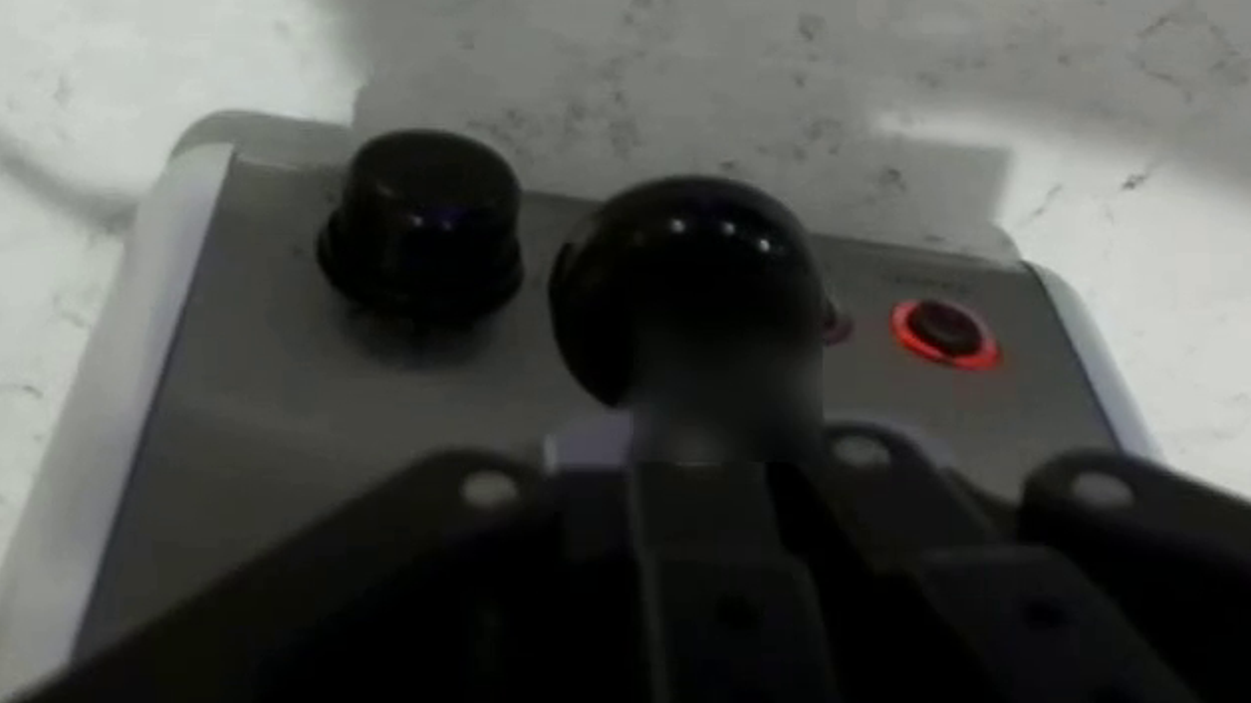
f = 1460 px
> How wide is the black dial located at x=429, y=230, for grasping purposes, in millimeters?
About 27 mm.
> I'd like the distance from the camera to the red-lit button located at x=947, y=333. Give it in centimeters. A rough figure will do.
It's 21 cm away.
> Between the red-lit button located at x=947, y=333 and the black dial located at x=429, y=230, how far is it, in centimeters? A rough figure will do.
8 cm
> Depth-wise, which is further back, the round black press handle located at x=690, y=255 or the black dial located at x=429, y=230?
That would be the black dial.
